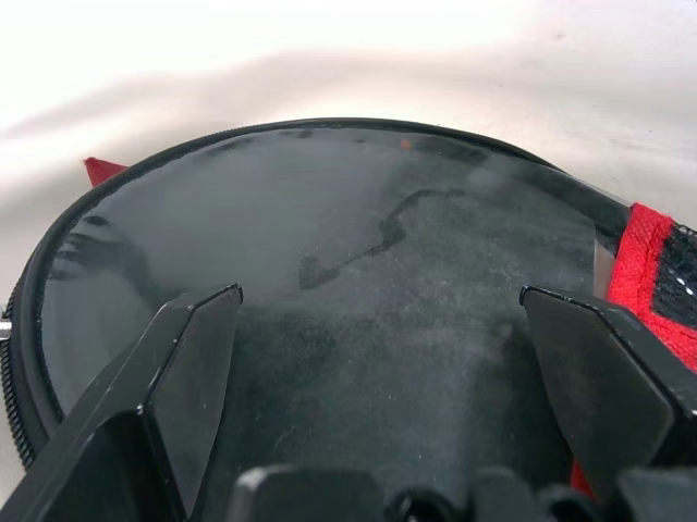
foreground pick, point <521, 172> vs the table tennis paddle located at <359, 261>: the table tennis paddle located at <359, 261>
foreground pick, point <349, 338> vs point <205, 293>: point <205, 293>
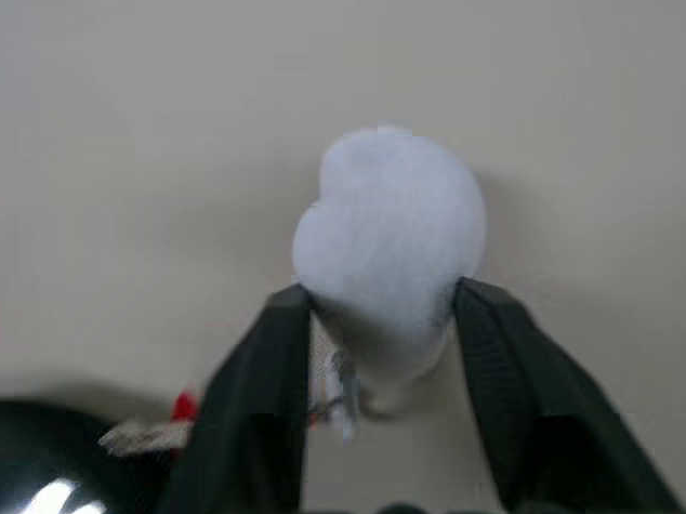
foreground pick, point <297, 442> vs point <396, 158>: point <297, 442>
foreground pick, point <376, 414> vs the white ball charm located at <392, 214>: the white ball charm located at <392, 214>
